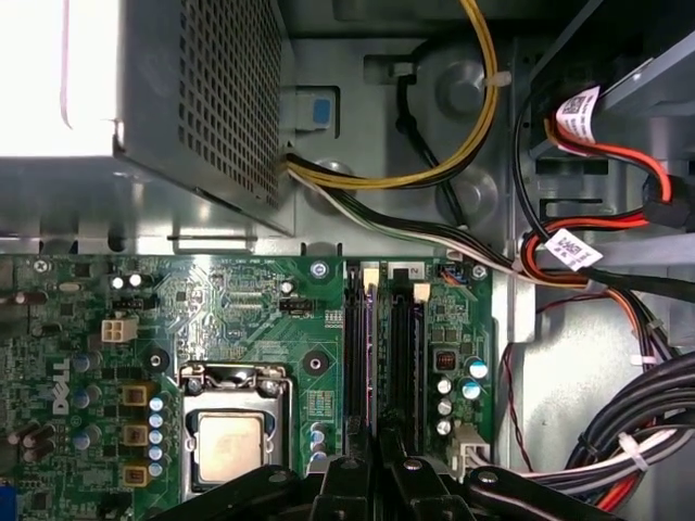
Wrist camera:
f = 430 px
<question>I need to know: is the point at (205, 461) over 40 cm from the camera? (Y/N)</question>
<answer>N</answer>
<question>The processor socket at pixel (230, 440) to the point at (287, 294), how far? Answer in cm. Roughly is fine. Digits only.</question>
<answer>7</answer>
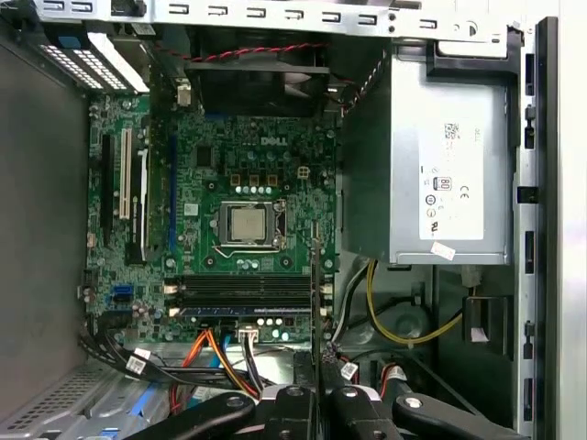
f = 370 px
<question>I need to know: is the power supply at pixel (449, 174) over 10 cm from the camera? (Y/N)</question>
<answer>Y</answer>
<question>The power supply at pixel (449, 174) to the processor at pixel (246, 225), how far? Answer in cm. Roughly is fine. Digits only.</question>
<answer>20</answer>
